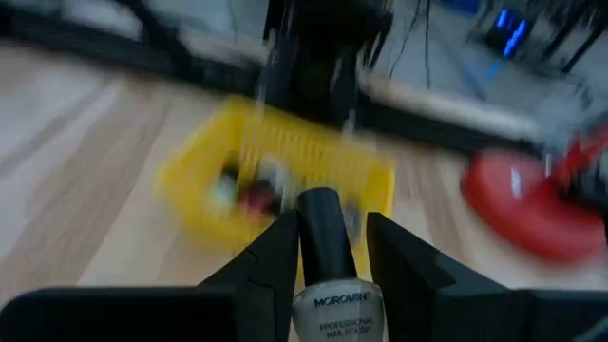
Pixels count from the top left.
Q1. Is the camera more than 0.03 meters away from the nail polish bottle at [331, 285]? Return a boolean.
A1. true

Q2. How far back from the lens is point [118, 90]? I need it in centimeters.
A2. About 33.4 centimeters.

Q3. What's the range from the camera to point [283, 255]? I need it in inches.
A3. Roughly 2.8 inches.

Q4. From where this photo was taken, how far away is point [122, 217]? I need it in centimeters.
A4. 23.0 centimeters from the camera.

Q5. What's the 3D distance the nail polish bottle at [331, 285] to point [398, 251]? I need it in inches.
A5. Straight line: 0.7 inches.

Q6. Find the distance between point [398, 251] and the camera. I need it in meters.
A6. The camera is 0.074 meters from point [398, 251].

